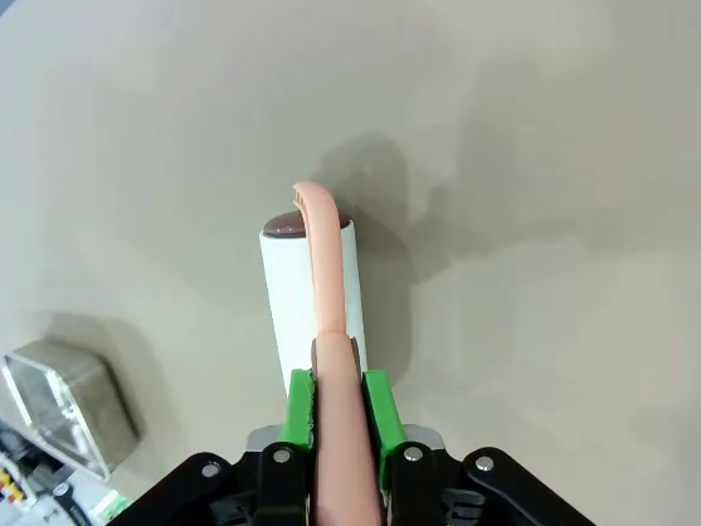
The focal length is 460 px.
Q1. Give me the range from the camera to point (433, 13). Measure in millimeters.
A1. I'd say 179mm.

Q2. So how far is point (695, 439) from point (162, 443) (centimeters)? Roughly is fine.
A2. About 43cm apart.

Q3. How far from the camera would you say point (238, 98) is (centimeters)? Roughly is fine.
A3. 23cm or so.

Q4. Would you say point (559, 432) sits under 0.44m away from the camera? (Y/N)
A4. Y

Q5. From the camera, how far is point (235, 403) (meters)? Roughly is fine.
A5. Roughly 0.32m from the viewpoint.

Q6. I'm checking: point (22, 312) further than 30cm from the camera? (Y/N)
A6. Y

